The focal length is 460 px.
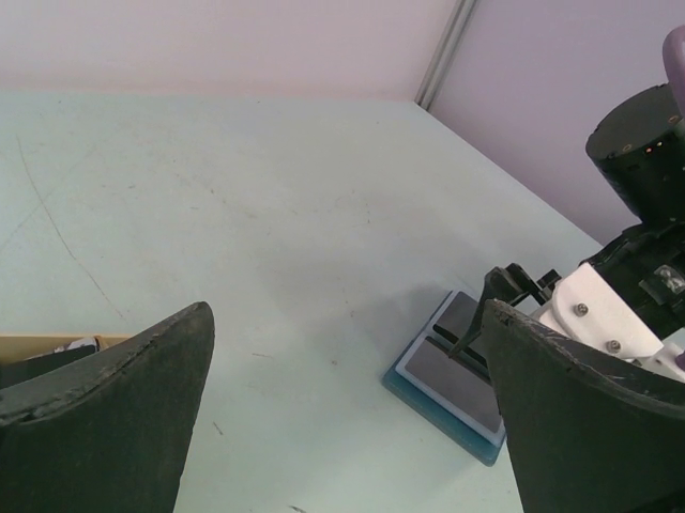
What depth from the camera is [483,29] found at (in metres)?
0.834

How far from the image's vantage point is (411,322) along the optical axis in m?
0.431

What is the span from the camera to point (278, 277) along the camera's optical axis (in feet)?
1.385

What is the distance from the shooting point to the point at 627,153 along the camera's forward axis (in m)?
0.224

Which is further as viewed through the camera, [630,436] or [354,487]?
[354,487]

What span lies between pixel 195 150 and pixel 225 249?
0.172 meters

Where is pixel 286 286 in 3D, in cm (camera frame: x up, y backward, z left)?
(-2.7, -41.5, 5.0)

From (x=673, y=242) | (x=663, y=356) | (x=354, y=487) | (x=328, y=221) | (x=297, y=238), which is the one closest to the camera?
(x=663, y=356)

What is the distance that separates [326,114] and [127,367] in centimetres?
68.7

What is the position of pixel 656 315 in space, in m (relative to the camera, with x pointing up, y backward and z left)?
(-0.033, -0.246, -0.172)

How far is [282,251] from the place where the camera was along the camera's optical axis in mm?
449

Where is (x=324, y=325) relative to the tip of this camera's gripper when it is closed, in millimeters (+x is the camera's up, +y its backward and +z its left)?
(-41, -246, 17)

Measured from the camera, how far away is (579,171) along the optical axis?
755 mm

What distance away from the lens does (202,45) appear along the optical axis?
2.002 feet

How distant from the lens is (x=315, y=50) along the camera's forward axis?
71.8cm

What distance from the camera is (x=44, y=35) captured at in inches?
19.79

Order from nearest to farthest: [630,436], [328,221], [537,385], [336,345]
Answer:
[630,436] < [537,385] < [336,345] < [328,221]

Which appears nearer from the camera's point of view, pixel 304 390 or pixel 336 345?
pixel 304 390

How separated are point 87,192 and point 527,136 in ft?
2.302

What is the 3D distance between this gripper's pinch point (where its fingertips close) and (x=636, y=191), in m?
0.181

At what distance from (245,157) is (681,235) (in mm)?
449

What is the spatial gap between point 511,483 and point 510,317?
0.267m

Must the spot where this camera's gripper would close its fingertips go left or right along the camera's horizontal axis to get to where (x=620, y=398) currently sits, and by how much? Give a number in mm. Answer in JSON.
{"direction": "right", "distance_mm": 44}

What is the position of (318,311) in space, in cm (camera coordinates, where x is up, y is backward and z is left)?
(-4.8, -40.5, 2.1)

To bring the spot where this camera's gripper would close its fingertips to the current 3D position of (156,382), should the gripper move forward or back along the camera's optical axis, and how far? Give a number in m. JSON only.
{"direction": "back", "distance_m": 0.042}

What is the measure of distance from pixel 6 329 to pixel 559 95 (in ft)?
2.637

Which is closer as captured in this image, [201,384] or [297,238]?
[201,384]
